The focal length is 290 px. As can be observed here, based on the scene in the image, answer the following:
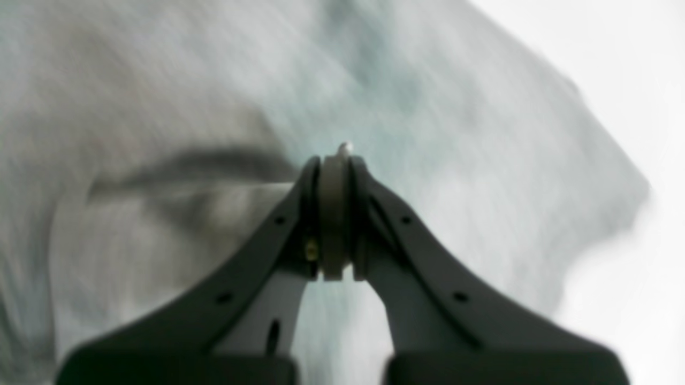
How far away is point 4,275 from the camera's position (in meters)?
0.149

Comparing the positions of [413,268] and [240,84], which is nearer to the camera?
[413,268]

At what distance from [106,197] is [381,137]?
15.8 cm

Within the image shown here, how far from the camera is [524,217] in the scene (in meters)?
0.202

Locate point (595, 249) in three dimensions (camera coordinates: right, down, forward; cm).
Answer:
(18.4, 4.1, 21.3)

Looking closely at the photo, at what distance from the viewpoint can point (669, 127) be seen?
0.222 metres

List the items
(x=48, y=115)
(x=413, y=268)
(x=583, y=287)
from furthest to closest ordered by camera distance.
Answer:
(x=583, y=287) → (x=48, y=115) → (x=413, y=268)

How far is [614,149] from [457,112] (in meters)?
0.129

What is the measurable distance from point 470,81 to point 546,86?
0.194ft

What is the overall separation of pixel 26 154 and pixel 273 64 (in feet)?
0.454

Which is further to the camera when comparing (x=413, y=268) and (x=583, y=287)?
(x=583, y=287)

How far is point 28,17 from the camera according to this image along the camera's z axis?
0.152 m

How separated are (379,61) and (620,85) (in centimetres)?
18.5

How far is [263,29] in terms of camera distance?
0.565 feet

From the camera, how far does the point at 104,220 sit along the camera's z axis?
15.6 cm

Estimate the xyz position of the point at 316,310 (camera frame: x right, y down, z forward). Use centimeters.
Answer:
(-1.6, 7.1, 17.8)

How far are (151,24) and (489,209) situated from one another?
234 millimetres

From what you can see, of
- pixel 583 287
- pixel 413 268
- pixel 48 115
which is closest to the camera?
pixel 413 268

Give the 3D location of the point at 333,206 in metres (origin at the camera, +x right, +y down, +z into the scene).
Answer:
(-0.003, 0.004, 0.092)

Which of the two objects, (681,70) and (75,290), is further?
(681,70)

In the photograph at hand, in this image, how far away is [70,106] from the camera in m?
0.154

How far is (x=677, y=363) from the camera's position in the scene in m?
0.229

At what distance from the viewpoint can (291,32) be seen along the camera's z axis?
0.573ft
